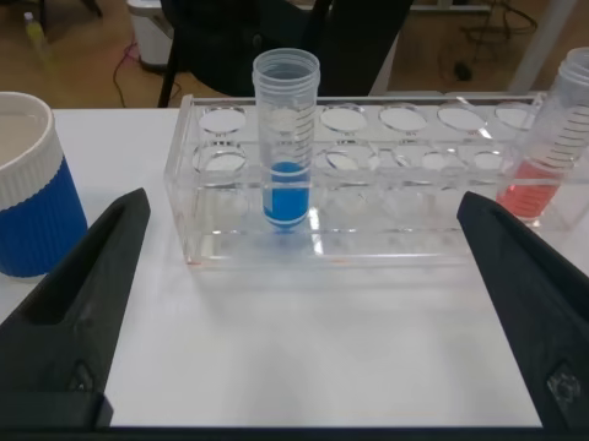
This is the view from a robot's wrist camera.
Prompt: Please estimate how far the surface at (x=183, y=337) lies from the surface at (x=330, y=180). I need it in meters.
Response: roughly 0.117m

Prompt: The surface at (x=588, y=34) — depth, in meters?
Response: Close to 2.205m.

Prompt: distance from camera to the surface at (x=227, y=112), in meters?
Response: About 0.242m from the camera.

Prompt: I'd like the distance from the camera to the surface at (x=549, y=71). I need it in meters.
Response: Maybe 1.919m.

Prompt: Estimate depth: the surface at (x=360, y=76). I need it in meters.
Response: Depth: 0.908m.

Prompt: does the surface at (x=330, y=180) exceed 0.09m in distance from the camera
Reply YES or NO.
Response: YES

